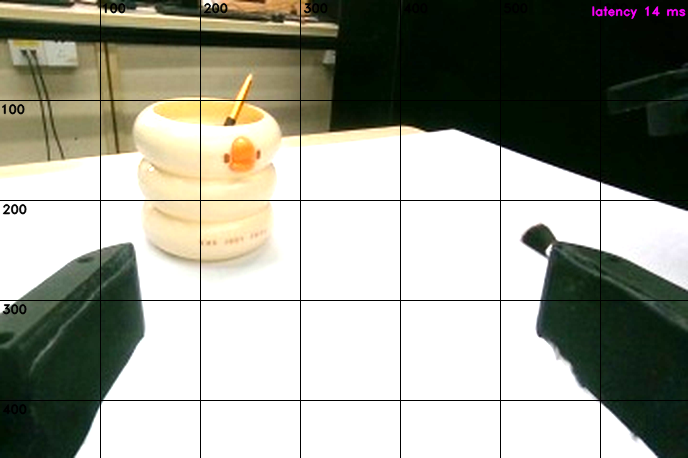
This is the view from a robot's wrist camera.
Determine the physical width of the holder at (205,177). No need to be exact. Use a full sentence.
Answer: A grasp on the holder at (205,177) requires a jaw opening of about 94 millimeters.
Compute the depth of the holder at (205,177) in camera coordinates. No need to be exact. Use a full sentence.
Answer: Relative to the camera, the holder at (205,177) sits at a depth of 269 millimeters.
